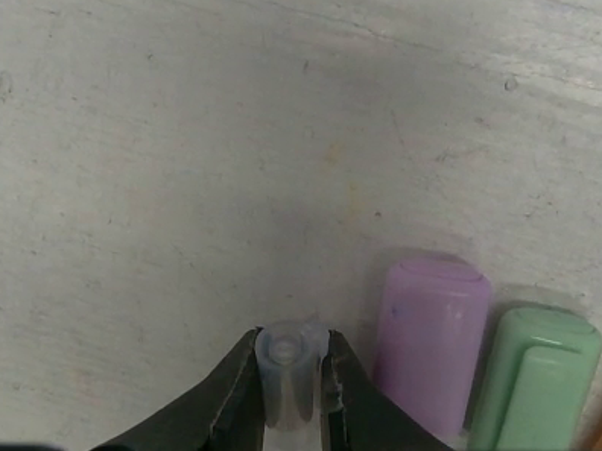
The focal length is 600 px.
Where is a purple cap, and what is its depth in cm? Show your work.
Location: (435, 301)
Endpoints: (378, 336), (478, 354)
Size in pixels = √((478 − 378)² + (354 − 336)²) = 102 px
Real size ≈ 2.3 cm
Distance = focal length × real size ÷ size in pixels = 600 × 2.3 ÷ 102 = 13.5 cm
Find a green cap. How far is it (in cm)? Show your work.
Location: (548, 351)
Endpoints: (485, 371), (584, 399)
Size in pixels = √((584 − 485)² + (399 − 371)²) = 103 px
Real size ≈ 2.2 cm
Distance = focal length × real size ÷ size in pixels = 600 × 2.2 ÷ 103 = 12.8 cm
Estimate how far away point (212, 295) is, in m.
0.156
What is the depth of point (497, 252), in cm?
14.2
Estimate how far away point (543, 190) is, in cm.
13.6
